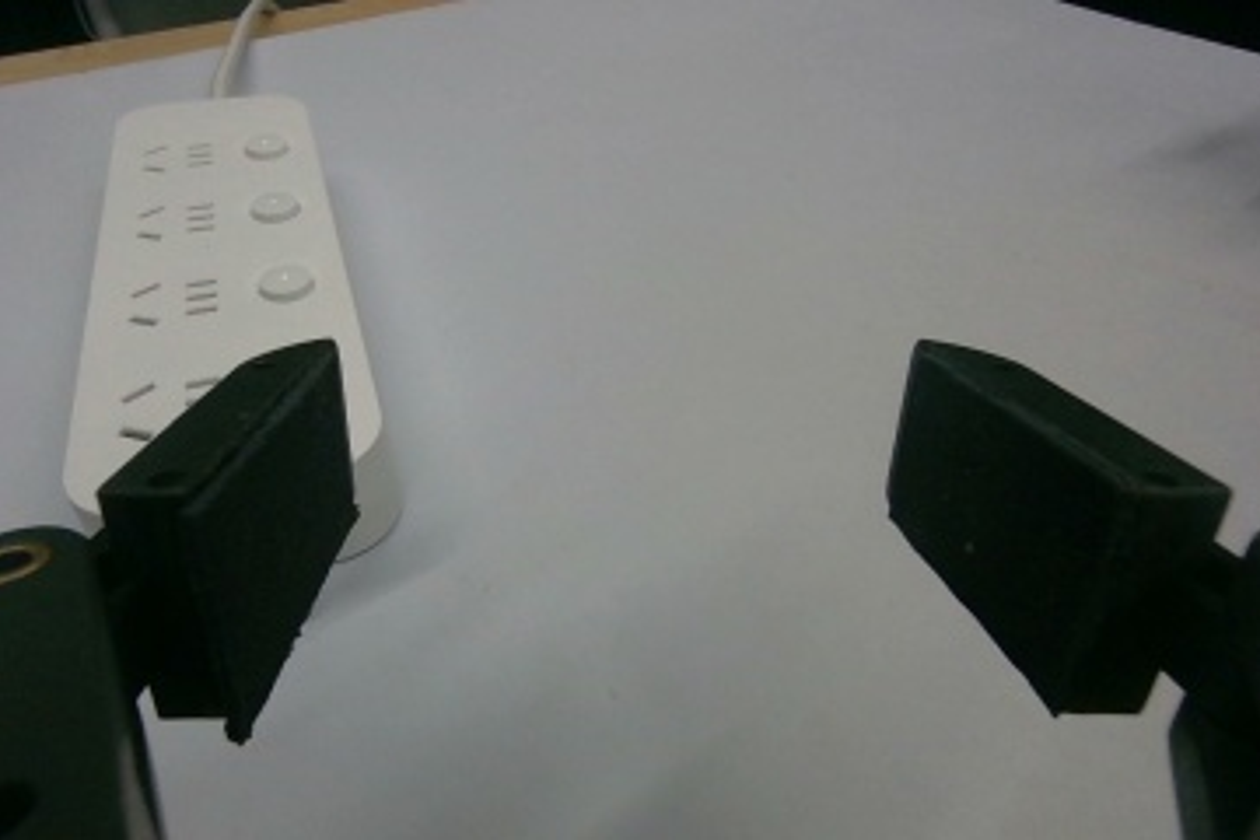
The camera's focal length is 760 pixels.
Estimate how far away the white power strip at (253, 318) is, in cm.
20.8
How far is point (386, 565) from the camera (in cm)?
18.6
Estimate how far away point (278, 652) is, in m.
0.085
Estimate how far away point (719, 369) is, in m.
0.243
